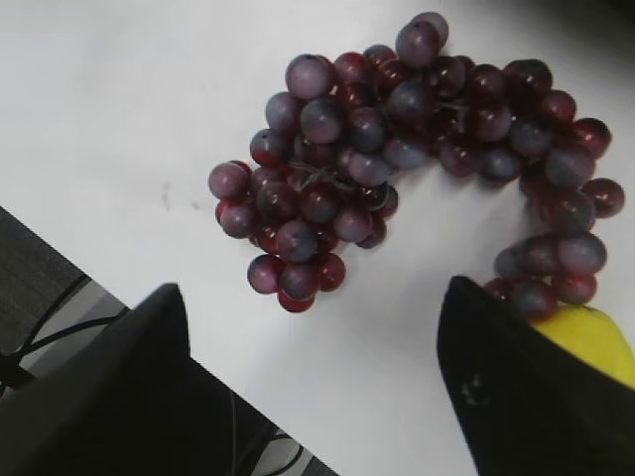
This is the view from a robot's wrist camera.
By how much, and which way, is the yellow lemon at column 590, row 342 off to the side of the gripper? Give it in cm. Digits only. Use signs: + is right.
10.7

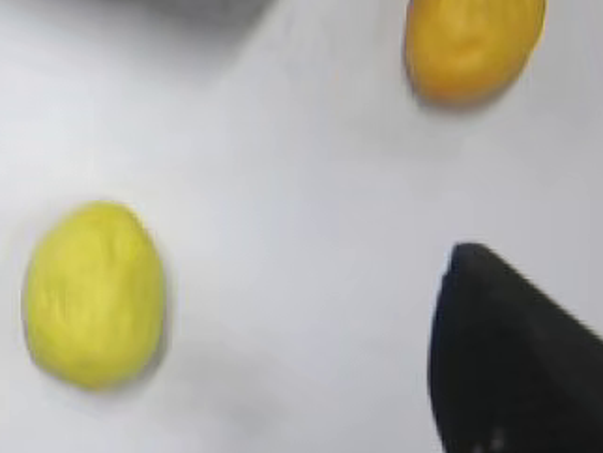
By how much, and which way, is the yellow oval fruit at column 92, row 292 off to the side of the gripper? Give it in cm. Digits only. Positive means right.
-4.7

